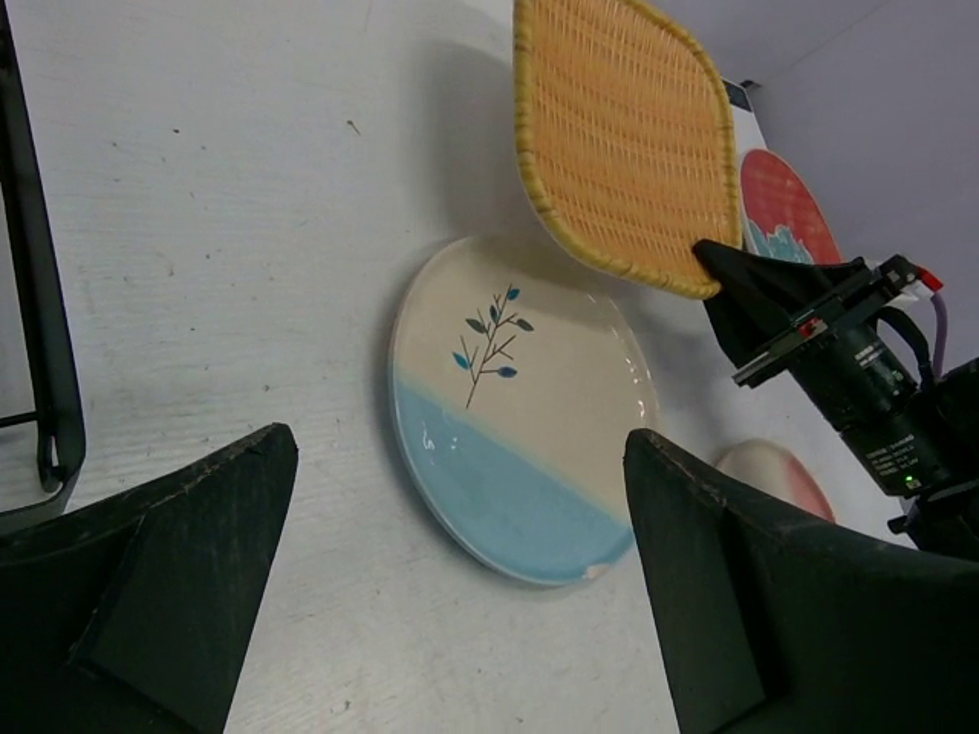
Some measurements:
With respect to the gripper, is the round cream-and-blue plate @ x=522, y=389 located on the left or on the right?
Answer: right
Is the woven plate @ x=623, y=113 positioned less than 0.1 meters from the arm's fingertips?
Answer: nope
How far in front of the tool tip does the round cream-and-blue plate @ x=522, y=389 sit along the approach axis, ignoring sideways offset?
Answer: about 0.133 meters
